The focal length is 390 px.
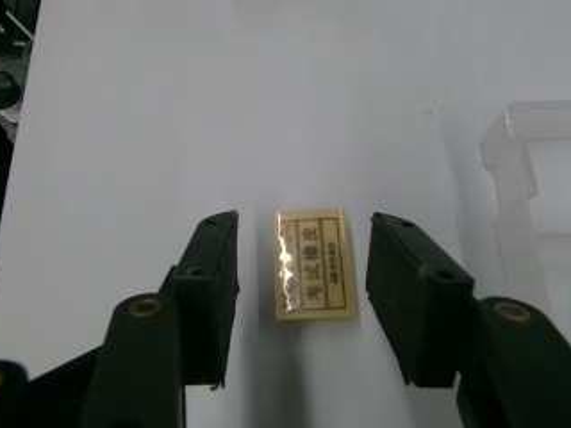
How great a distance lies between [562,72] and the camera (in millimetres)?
148

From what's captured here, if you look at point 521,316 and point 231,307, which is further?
point 231,307

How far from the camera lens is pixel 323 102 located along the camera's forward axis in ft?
0.488

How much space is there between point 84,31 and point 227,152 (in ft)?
0.302

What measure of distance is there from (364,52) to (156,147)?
9.0cm

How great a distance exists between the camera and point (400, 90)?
14.9 centimetres

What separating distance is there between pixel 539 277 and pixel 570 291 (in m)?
0.018

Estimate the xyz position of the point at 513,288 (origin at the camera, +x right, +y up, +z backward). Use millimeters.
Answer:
(69, -23, -122)

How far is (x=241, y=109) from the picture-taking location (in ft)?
0.489

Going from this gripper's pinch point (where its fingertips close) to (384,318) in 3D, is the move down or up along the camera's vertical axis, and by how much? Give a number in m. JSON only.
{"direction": "down", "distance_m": 0.020}

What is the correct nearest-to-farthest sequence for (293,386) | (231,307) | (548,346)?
(548,346) < (231,307) < (293,386)

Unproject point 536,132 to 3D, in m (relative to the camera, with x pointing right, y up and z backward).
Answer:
(0.085, 0.028, -0.135)

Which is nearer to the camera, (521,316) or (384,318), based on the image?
(521,316)

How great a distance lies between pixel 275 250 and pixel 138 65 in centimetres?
10.3

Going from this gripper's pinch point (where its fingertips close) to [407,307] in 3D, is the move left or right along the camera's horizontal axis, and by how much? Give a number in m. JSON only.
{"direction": "right", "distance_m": 0.021}

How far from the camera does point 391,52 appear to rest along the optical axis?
15.5 centimetres

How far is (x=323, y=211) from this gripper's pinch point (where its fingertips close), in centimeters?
1.4

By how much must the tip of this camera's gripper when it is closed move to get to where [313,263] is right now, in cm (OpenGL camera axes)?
(0.5, -0.8, -0.3)

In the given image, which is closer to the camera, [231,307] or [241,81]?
[231,307]

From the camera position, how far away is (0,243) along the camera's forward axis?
0.135 meters

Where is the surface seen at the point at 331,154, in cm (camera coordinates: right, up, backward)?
(1.6, 2.2, -14.1)

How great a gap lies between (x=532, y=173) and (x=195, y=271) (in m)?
0.102

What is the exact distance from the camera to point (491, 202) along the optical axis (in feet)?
0.437

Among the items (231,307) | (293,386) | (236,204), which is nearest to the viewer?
(231,307)

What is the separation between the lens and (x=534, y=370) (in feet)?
0.178

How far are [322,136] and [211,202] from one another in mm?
47

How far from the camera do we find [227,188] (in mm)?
139
